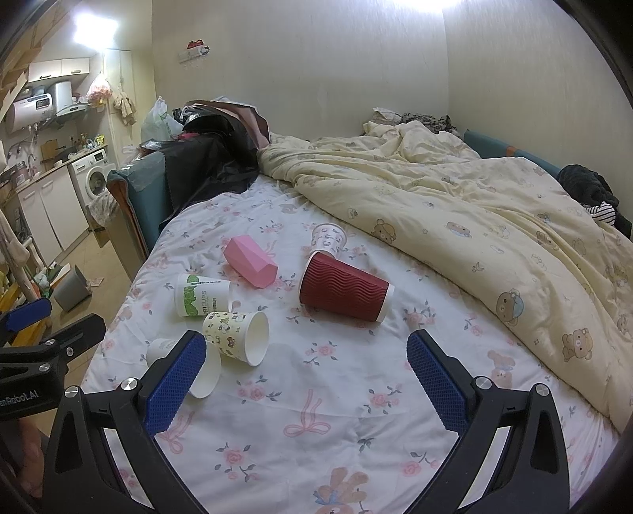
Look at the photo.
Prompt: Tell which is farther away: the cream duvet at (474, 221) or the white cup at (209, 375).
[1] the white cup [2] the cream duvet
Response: 2

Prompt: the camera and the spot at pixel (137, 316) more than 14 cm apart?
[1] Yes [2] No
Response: 1

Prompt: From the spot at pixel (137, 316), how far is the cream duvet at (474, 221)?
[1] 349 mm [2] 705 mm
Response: 2

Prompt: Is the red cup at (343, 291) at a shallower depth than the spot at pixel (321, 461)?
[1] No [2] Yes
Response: 1

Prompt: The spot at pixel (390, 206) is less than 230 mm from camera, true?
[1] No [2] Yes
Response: 1

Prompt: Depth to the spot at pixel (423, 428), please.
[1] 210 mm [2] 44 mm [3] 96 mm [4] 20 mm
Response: 1

